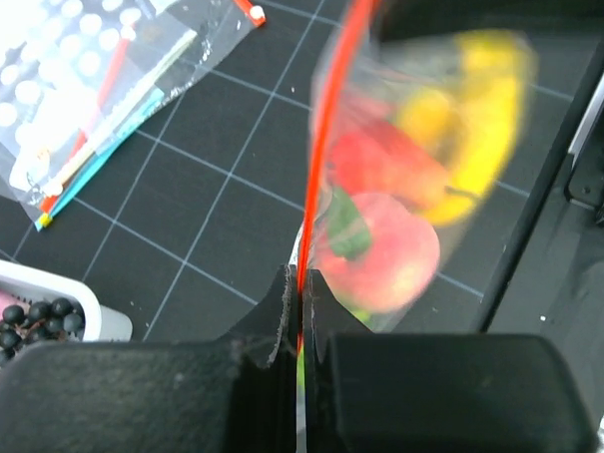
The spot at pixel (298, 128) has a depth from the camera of 43 cm.
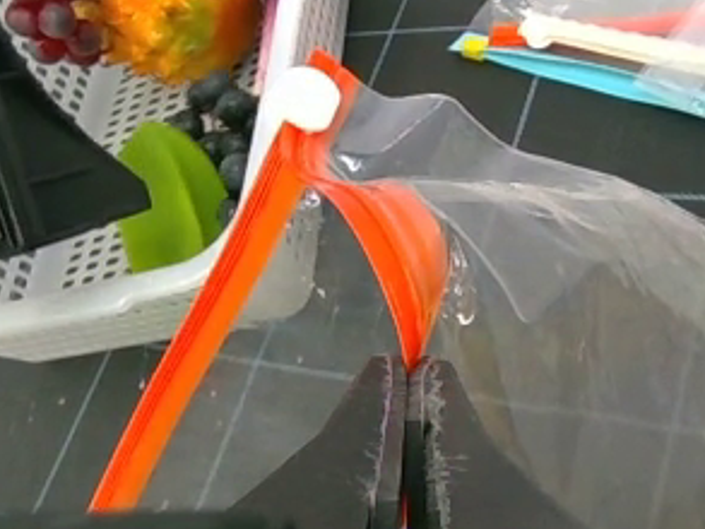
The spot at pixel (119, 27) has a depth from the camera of 54 cm.
